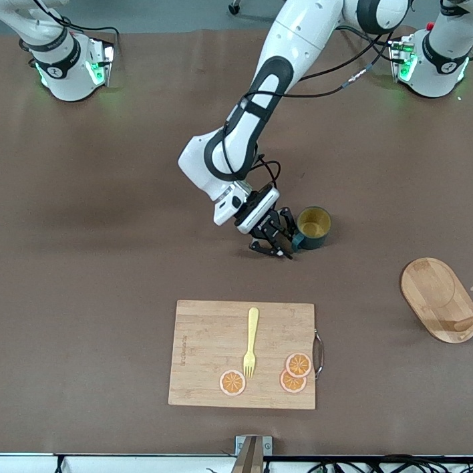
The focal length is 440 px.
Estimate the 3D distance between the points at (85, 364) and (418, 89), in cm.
115.5
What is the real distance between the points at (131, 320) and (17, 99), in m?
0.751
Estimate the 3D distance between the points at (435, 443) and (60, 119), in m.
1.272
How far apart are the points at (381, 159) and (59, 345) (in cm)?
95.0
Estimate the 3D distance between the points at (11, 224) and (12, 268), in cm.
12.0
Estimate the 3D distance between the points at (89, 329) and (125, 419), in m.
0.226
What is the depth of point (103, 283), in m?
1.099
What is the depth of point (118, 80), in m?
1.317
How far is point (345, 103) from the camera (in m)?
1.279
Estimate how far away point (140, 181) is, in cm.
119.6
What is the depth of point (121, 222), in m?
1.157
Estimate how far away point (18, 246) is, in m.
1.138
